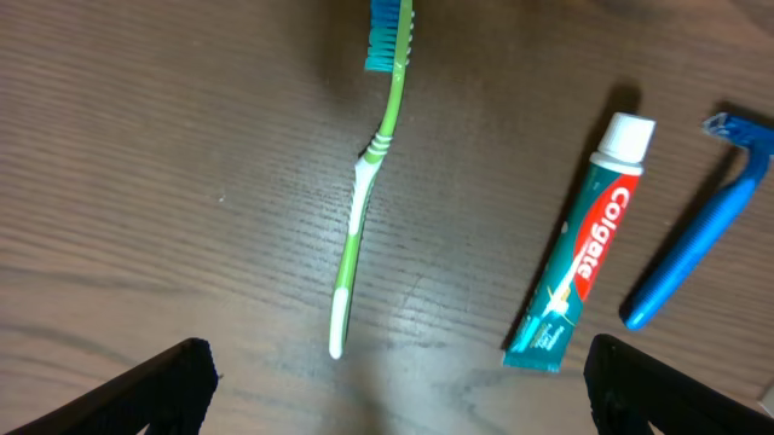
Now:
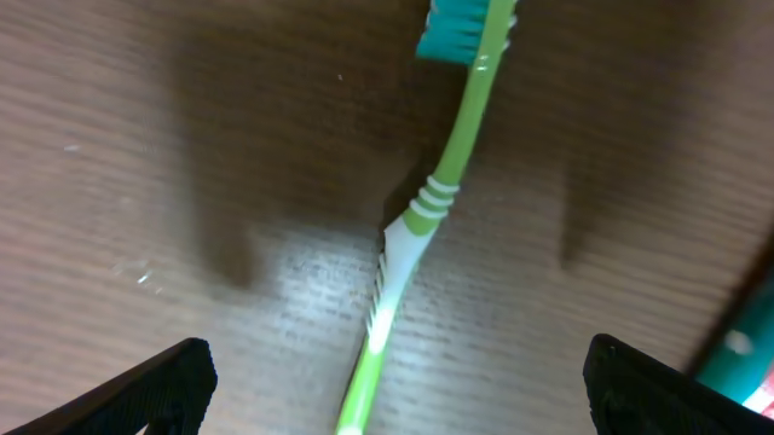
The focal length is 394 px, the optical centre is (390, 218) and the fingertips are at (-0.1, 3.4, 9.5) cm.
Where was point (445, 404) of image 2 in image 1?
[401, 278]
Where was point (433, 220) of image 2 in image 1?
[380, 155]
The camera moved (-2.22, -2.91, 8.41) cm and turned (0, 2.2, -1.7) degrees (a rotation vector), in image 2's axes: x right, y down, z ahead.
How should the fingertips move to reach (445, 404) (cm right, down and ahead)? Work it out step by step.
In image 1: (401, 278)
Lens distortion: small
With the camera's turn undone = (401, 278) rotated by (0, -2.2, 1.7) degrees = (384, 278)
Parallax in y = 278 − 404 = -126 px
Pixels from centre = 278 − 218 = 60 px
Depth = (focal length × move down − pixels from centre × move ahead) ÷ parallax = (394 × (-2.91) − 60 × 8.41) ÷ (-126) = (-1146.54 − 504.6) ÷ (-126) = -1651.14 ÷ (-126) = 13.1 cm
Right of the camera = (x − centre x) × depth ÷ focal length = (445 − 390) × 13.1 ÷ 394 = 1.8 cm
Down from the camera = (y − centre y) × depth ÷ focal length = (404 − 218) × 13.1 ÷ 394 = 6.2 cm
From the fingertips = (right, down, depth) − fingertips = (1.8, 6.2, 13.1) − (-0.1, 3.4, 9.5) = (1.9, 2.8, 3.6) cm
Between the fingers? no
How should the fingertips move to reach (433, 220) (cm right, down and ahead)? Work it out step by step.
In image 1: (380, 155)
Lens distortion: small
With the camera's turn undone = (380, 155) rotated by (0, -2.2, 1.7) degrees = (367, 154)
Parallax in x = 367 − 433 = -66 px
Pixels from centre = 367 − 390 = -23 px
Depth = (focal length × move right − pixels from centre × move ahead) ÷ parallax = (394 × (-2.22) − (-23) × 8.41) ÷ (-66) = (-874.68 − (-193.43)) ÷ (-66) = -681.25 ÷ (-66) = 10.3 cm
Right of the camera = (x − centre x) × depth ÷ focal length = (433 − 390) × 10.3 ÷ 394 = 1.1 cm
Down from the camera = (y − centre y) × depth ÷ focal length = (220 − 218) × 10.3 ÷ 394 = 0.1 cm
From the fingertips = (right, down, depth) − fingertips = (1.1, 0.1, 10.3) − (-0.1, 3.4, 9.5) = (1.2, -3.3, 0.8) cm
Between the fingers? no
